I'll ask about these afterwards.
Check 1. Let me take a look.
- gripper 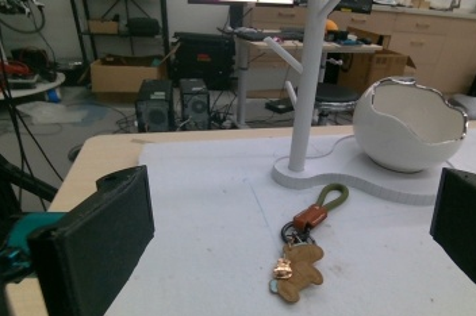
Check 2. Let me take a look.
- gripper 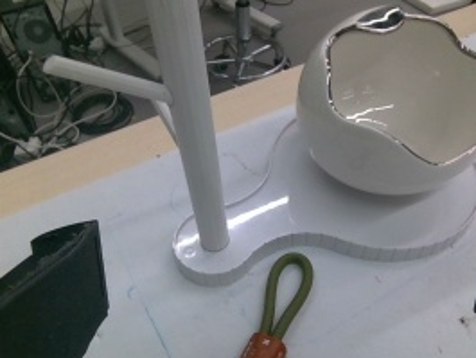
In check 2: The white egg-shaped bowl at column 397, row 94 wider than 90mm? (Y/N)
Y

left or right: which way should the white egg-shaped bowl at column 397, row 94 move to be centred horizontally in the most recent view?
left

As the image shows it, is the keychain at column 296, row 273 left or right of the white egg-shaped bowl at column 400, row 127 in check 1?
left

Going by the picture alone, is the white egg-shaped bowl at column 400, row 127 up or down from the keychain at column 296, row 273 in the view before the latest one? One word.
up

